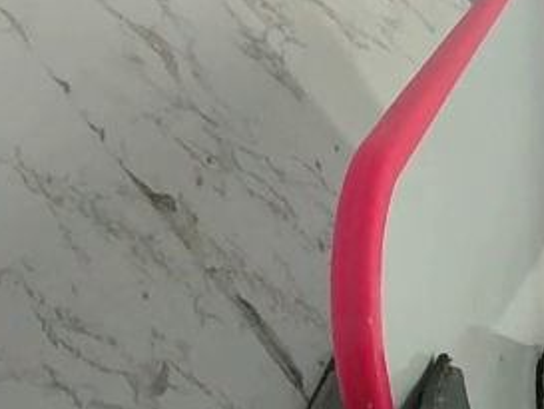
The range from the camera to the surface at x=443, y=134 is 5.7 inches.
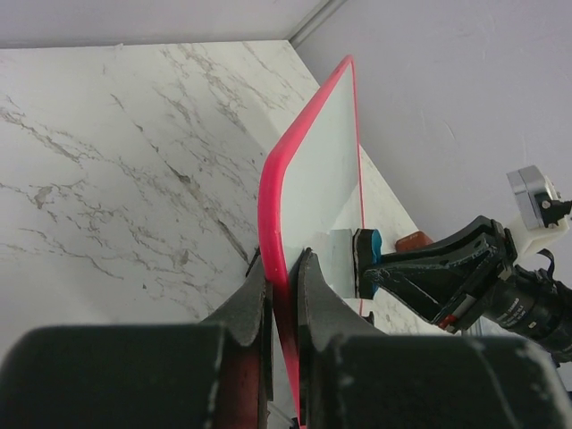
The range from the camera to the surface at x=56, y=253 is 8.9 inches.
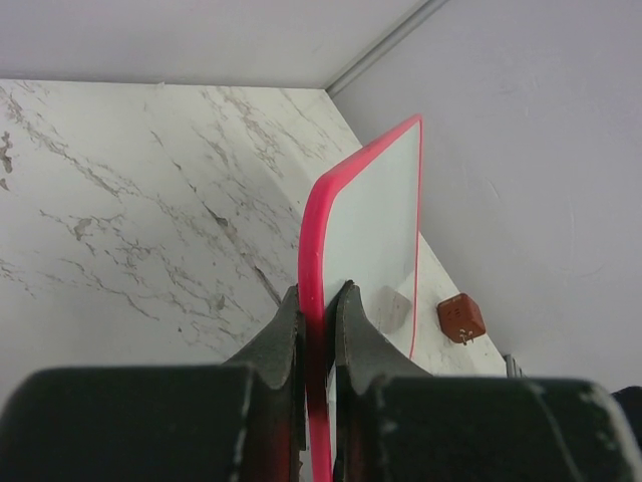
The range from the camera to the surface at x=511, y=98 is 28.8 inches.
